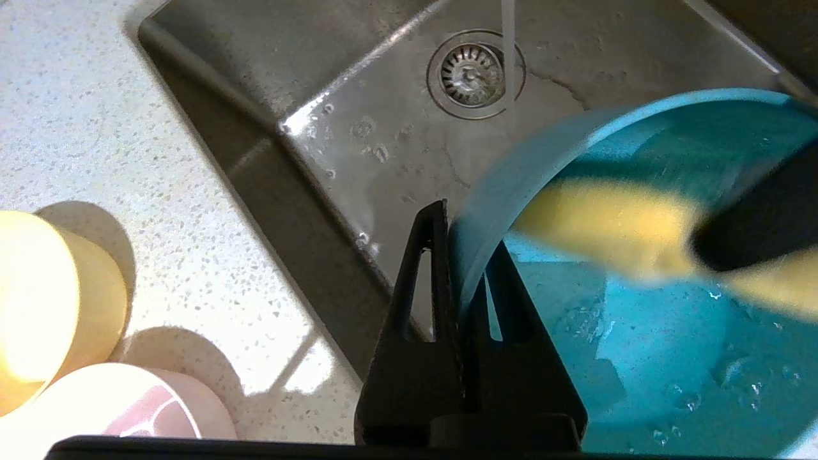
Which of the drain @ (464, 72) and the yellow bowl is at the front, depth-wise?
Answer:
The yellow bowl
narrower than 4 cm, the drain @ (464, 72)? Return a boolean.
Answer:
False
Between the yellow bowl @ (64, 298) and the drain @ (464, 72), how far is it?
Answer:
41.4 cm
